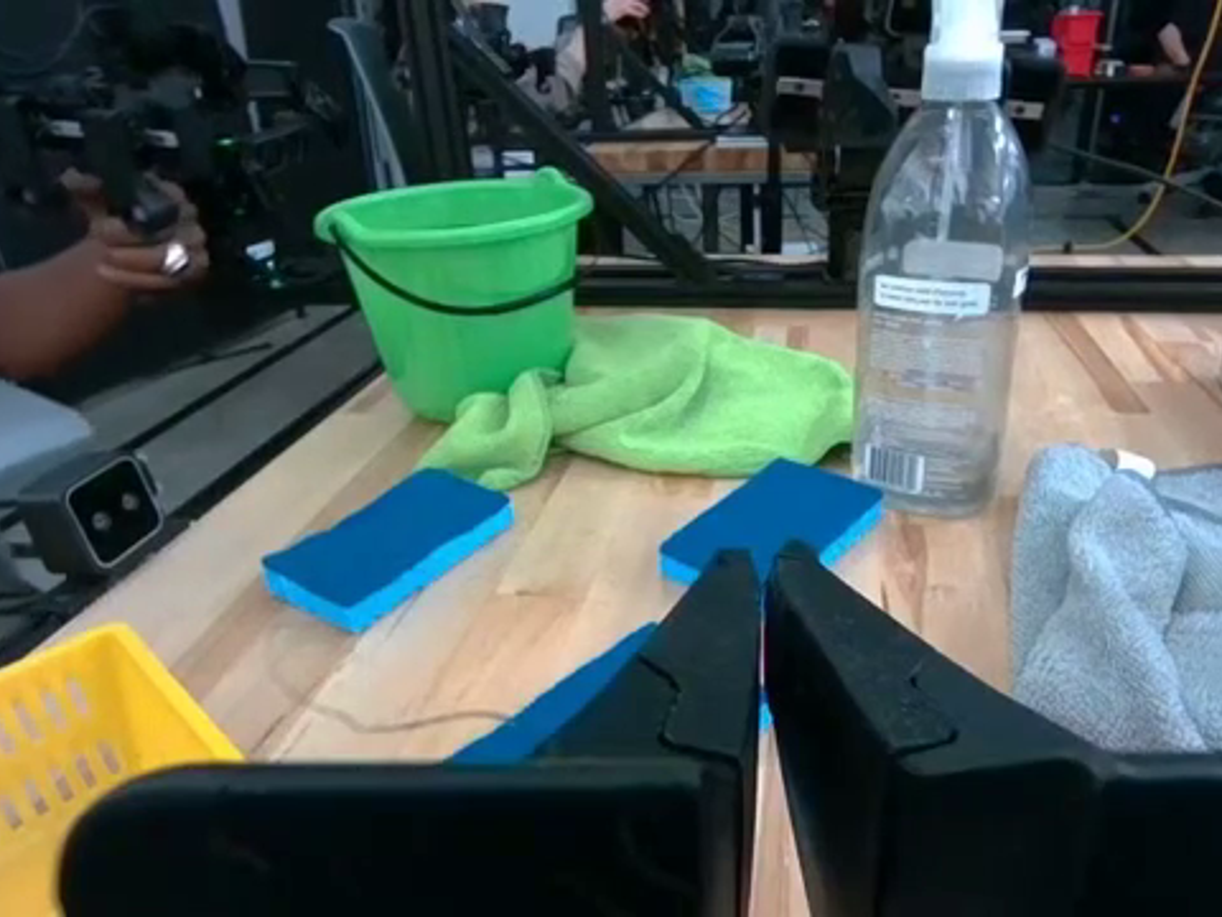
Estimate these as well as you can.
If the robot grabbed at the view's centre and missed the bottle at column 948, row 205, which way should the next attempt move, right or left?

right

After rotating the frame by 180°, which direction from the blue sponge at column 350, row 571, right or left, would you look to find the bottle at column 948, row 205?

left

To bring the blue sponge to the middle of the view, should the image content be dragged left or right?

right

